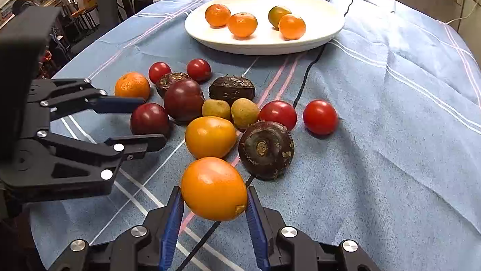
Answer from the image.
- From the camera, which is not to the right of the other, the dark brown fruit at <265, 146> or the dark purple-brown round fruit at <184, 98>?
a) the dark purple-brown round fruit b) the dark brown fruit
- a
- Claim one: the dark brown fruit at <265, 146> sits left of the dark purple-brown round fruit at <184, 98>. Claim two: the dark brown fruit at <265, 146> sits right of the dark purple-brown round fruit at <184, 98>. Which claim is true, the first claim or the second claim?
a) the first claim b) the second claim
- b
